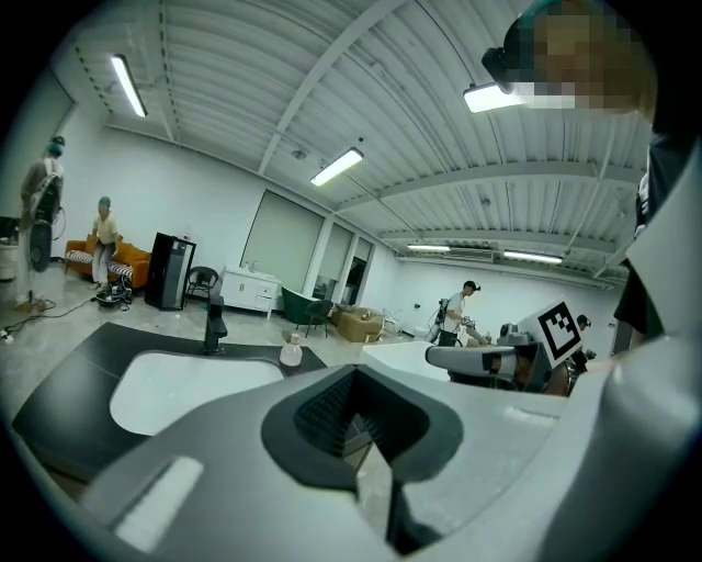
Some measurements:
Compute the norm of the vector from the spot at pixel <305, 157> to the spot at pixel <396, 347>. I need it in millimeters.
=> 2590mm
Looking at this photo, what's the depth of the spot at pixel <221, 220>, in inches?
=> 97.8in
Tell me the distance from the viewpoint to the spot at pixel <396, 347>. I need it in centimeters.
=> 171.8cm
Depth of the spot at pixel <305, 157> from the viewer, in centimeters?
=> 181.0cm
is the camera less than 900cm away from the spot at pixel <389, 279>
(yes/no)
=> yes
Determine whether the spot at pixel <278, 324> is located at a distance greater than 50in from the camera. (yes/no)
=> yes
